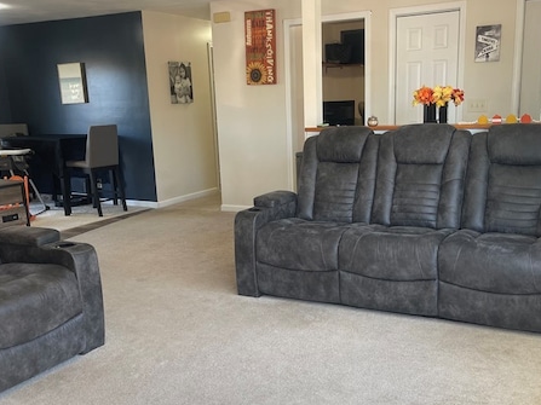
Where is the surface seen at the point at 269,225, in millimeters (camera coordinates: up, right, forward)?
(-152, -7, 3587)

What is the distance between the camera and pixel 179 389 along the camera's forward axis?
95.2 inches

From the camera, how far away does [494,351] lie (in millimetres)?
2694

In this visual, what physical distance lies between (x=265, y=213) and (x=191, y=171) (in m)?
4.23

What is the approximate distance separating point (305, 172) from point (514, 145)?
1.40 m

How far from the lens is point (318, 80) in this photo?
462 centimetres

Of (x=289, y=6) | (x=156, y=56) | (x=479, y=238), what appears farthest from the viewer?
(x=156, y=56)

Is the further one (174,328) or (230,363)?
(174,328)

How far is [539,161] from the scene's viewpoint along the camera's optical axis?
128 inches

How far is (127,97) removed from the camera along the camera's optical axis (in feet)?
23.2

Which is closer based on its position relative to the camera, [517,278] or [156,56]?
[517,278]

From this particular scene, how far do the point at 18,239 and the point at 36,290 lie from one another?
23.3 inches

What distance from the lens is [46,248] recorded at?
2.91m

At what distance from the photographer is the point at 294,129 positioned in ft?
20.5

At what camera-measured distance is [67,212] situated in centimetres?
685

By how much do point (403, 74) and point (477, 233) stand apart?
106 inches

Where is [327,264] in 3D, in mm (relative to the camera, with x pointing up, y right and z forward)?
(-376, 346, 3314)

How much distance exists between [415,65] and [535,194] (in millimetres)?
2548

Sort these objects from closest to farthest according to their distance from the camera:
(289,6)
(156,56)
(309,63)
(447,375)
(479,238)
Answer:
(447,375)
(479,238)
(309,63)
(289,6)
(156,56)

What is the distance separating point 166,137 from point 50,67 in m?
1.94

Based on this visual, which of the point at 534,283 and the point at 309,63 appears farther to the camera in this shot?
the point at 309,63

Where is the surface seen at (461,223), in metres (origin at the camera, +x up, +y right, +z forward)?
(-0.13, 1.20, 3.42)

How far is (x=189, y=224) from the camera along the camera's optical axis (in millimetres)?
6037
